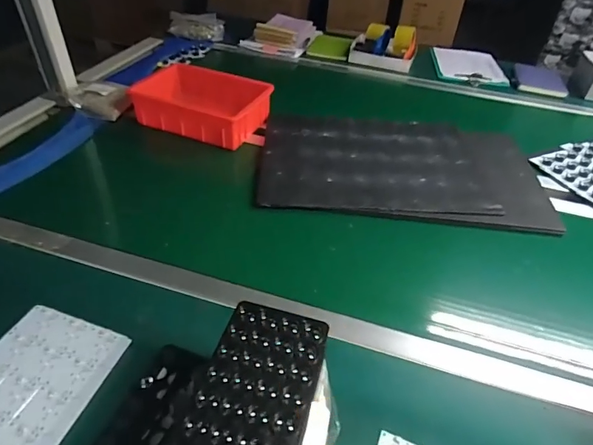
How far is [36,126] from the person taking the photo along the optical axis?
3.388ft

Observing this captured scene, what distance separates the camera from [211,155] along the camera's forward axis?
96.8 cm

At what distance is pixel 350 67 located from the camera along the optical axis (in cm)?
133.1

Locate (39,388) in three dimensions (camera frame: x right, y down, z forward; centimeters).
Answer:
(-30.8, 19.9, 49.3)

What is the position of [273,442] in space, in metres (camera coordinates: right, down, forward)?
(-0.019, 0.180, 0.335)

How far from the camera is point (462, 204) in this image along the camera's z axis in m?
0.807

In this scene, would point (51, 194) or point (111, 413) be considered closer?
point (111, 413)

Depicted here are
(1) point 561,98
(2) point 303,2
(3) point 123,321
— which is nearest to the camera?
(3) point 123,321

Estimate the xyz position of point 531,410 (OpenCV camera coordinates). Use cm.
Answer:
(30.3, 24.2, 52.6)

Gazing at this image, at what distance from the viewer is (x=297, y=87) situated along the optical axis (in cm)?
148.2

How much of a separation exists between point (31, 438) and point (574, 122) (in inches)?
63.30

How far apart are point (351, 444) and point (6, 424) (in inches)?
15.60

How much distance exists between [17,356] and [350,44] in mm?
1257

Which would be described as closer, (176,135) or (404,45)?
(176,135)

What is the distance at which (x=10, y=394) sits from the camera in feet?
1.584

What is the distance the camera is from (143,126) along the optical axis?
0.980 meters

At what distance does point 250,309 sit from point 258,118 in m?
0.660

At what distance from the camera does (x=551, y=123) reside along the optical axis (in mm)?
1386

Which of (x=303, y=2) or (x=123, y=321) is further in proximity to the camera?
(x=303, y=2)

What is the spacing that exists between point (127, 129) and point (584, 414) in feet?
3.391

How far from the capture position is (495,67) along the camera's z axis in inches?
52.96

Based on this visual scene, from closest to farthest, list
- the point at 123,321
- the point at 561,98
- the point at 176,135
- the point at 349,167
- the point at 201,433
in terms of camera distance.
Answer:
the point at 201,433 < the point at 123,321 < the point at 349,167 < the point at 176,135 < the point at 561,98

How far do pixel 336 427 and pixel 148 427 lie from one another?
0.226 metres
